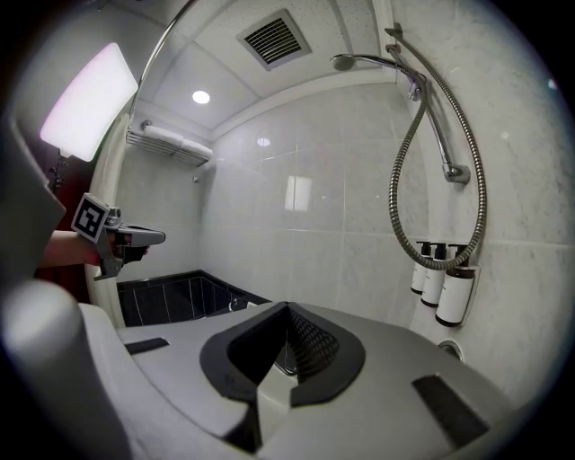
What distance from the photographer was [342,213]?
0.53 meters

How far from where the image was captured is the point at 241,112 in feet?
2.58

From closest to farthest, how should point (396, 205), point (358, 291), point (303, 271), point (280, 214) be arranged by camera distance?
point (396, 205)
point (358, 291)
point (303, 271)
point (280, 214)

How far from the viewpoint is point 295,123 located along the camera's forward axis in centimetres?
63.3

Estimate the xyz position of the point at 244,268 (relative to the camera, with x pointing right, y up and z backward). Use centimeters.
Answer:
(-27.0, -21.7, -79.4)

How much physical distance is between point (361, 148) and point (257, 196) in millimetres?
577

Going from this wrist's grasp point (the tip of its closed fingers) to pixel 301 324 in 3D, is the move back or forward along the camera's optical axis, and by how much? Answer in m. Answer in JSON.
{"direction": "back", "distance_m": 0.023}

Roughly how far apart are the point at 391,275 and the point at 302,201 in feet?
1.60

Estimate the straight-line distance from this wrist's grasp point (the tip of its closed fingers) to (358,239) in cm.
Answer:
48.4

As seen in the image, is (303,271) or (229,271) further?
(229,271)

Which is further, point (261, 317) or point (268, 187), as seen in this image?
point (268, 187)

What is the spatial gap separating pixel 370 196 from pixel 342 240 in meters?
0.21

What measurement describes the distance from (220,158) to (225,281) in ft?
3.17

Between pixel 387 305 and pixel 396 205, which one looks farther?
pixel 387 305

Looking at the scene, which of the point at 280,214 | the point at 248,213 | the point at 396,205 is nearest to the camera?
the point at 396,205

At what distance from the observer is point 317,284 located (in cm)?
57.8

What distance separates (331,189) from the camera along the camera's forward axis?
1.811 feet

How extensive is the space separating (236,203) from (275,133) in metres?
0.49

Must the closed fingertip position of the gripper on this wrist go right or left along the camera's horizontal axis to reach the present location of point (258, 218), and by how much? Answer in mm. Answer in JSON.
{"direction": "left", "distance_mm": 164}

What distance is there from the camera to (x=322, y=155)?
0.56m

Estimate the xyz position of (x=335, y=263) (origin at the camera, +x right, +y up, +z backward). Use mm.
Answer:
(195, -129, -542)

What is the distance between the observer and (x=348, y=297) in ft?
1.68

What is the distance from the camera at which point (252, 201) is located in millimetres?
763

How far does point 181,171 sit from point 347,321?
1344mm

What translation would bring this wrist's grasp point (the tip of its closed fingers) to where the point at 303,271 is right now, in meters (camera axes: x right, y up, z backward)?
(0.073, -0.128, -0.505)

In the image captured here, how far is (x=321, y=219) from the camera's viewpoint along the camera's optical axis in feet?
1.88

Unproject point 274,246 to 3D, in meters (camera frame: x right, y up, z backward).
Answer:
(-0.074, -0.071, -0.689)
